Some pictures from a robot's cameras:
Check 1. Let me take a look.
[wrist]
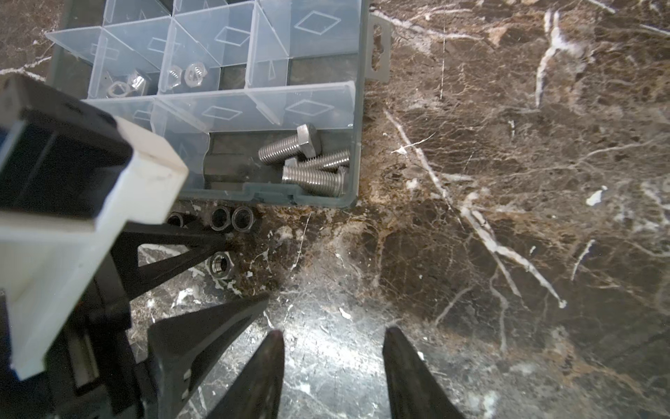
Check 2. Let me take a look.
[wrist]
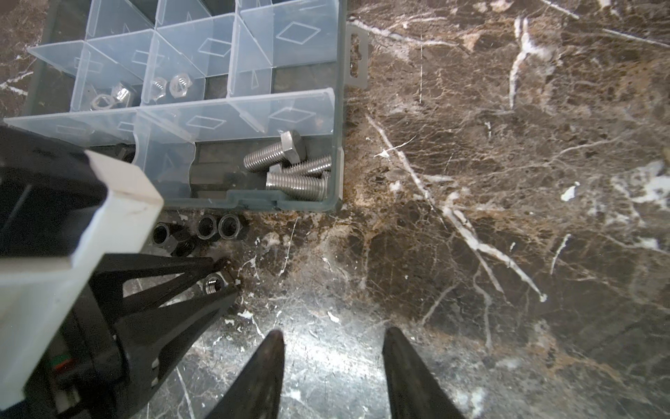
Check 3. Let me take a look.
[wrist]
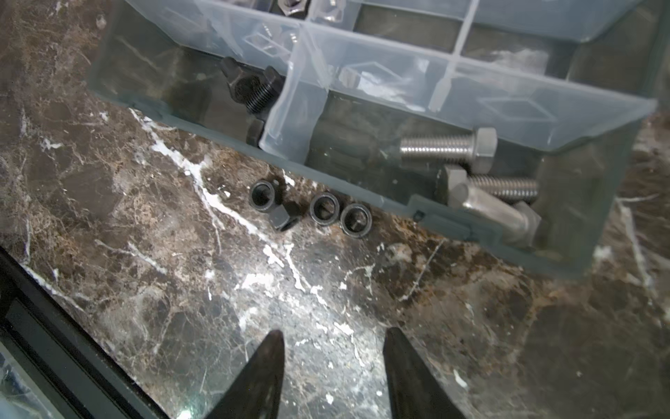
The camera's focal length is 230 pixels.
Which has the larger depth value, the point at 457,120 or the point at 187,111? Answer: point at 187,111
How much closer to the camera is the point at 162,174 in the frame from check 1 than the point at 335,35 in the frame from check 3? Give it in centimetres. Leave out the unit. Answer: 2.9
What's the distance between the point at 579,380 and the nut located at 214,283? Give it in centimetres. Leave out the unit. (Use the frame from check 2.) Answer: 26.0
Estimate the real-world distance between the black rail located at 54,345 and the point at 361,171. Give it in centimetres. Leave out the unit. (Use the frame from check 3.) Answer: 30.1
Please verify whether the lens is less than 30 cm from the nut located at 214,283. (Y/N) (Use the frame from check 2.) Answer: Y.
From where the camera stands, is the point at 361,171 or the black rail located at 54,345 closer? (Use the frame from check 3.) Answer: point at 361,171
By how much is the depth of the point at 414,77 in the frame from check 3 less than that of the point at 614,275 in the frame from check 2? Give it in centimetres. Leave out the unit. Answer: 2.4
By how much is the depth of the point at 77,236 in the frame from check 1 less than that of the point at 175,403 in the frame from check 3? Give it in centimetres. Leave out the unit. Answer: 10.3
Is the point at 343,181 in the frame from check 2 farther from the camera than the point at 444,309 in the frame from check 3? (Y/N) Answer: Y.
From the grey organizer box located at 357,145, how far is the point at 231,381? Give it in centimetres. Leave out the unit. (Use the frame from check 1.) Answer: 19.9
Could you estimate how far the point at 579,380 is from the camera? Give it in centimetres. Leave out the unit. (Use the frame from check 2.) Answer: 14.2
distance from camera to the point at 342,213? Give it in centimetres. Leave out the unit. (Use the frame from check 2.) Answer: 18.8
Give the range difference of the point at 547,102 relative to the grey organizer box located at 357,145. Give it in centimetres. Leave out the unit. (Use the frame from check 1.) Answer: 2.3
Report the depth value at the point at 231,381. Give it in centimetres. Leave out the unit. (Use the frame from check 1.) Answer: 19.0
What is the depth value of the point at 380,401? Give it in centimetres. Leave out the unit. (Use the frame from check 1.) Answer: 16.4
